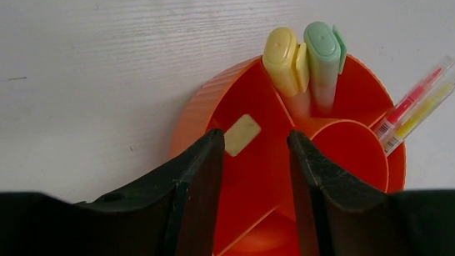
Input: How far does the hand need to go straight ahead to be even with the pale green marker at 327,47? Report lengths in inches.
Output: 1.4 inches.
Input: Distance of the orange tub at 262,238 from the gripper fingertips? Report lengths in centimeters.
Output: 10.6 centimeters.
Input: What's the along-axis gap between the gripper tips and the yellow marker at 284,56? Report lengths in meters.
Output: 0.030 meters.
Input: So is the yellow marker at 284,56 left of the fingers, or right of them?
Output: Right.
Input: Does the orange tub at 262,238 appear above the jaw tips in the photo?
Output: No.
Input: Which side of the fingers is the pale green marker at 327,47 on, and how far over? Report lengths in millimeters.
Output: Right by 34 millimeters.
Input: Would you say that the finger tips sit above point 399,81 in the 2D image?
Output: No.
